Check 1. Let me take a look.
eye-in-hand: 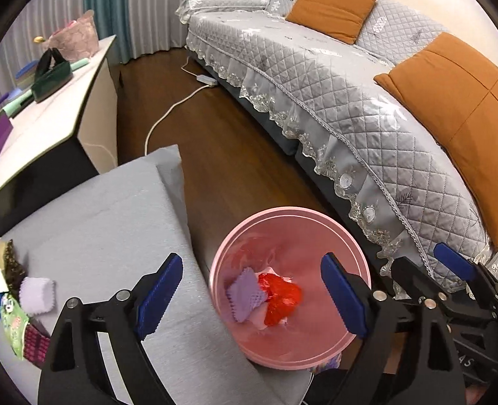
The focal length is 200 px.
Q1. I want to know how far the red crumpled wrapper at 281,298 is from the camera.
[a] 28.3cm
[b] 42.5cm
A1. b

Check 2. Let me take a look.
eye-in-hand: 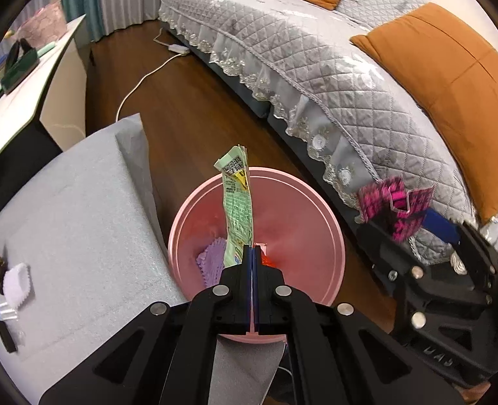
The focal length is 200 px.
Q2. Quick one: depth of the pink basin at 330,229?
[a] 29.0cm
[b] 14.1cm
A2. a

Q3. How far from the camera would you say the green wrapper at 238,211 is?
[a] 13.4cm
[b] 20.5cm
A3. a

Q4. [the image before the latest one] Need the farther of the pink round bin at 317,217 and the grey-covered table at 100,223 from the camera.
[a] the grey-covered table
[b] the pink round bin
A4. b

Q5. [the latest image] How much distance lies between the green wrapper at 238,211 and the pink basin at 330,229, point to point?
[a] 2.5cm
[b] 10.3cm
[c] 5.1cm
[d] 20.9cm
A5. d

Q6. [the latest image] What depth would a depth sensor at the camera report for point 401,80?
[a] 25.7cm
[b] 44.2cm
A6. a

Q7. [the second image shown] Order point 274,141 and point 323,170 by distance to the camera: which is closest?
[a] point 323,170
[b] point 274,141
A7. a

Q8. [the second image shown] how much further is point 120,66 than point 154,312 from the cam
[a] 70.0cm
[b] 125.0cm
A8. a

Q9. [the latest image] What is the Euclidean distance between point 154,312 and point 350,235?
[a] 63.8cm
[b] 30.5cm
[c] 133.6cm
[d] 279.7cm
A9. a

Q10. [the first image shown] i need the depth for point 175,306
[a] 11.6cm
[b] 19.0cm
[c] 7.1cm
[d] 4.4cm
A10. b

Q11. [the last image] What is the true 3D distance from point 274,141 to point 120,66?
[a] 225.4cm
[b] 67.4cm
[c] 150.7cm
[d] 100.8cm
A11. d

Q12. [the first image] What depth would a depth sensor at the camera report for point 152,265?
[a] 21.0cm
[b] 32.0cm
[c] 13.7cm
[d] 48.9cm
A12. a

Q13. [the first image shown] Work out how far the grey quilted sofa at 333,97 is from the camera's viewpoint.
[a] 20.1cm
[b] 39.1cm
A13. b

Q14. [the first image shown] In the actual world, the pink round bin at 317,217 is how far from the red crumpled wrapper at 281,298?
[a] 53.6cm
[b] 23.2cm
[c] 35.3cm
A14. b

